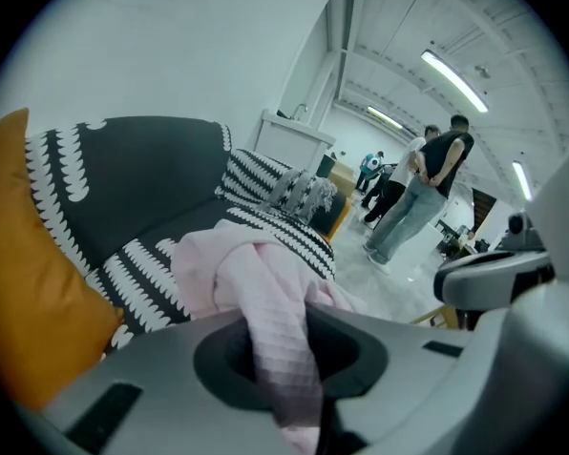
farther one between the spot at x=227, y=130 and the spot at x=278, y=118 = spot at x=278, y=118
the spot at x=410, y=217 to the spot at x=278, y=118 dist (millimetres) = 1244
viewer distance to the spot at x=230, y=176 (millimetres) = 565
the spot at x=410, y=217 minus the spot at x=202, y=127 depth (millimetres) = 554
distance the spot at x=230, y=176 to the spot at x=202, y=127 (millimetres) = 217
